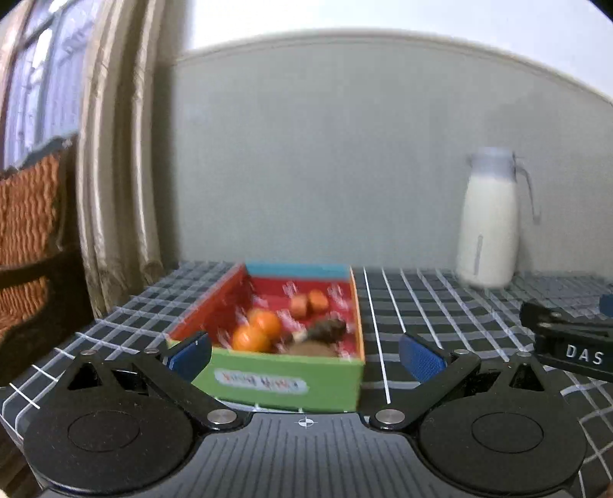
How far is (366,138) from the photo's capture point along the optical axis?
0.57 metres

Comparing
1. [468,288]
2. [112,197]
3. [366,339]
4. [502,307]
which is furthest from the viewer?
[112,197]

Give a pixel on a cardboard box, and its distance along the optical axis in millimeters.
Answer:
(284, 379), 206 millimeters

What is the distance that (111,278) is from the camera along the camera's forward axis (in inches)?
21.62

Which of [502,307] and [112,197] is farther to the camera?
[112,197]

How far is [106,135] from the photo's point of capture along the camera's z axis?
499 mm

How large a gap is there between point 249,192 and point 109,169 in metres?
0.34

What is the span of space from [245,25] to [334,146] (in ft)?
1.36

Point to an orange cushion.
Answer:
[27, 214]

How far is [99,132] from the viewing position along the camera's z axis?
1.582 ft

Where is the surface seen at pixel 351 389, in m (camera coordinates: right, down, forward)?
(0.036, 0.111, 0.204)

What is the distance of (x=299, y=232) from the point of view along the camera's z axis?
0.63 metres

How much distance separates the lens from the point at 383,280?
1.723 ft

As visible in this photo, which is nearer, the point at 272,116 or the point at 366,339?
the point at 366,339

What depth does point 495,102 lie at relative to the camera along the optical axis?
491 millimetres

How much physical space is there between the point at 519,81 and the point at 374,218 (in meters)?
0.53

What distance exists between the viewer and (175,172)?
64.9cm

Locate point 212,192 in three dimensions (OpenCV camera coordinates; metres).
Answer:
(-0.223, -0.135, 0.645)

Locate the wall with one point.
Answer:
[415,191]

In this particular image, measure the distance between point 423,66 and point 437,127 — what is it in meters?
0.15
